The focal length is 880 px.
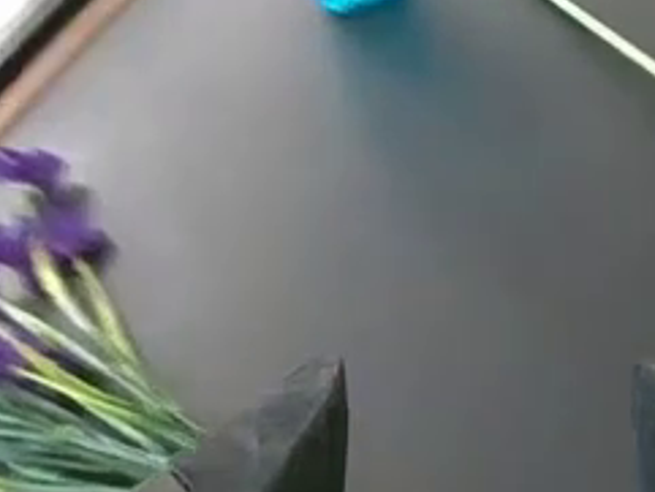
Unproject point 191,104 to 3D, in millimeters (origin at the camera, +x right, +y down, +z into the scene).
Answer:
(-63, -67, 425)

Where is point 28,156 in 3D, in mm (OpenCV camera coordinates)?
(-135, -41, 419)

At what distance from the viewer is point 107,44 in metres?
0.481

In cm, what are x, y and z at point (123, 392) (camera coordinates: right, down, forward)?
(-7.2, 5.3, 32.5)

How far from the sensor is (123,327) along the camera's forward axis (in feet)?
1.162

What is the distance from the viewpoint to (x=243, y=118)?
0.408m

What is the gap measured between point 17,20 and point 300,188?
228 millimetres

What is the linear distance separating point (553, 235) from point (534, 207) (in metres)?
0.015

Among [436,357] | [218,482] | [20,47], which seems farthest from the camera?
[20,47]

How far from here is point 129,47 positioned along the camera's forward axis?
47.4cm

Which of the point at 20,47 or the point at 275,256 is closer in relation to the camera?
the point at 275,256

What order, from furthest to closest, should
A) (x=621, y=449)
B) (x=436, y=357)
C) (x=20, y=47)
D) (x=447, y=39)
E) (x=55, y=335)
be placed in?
(x=20, y=47) → (x=447, y=39) → (x=55, y=335) → (x=436, y=357) → (x=621, y=449)

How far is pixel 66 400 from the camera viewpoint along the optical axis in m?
0.329

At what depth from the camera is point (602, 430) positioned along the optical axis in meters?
0.264

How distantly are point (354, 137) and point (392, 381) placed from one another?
12.1 centimetres

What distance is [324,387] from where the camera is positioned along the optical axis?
0.309 feet

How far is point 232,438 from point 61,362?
27.7cm

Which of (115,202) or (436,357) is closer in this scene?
(436,357)

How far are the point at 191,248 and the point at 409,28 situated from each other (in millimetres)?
144

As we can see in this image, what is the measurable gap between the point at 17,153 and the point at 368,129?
166mm

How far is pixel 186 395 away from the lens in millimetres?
324

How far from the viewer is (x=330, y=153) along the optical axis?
376 millimetres

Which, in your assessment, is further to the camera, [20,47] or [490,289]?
[20,47]
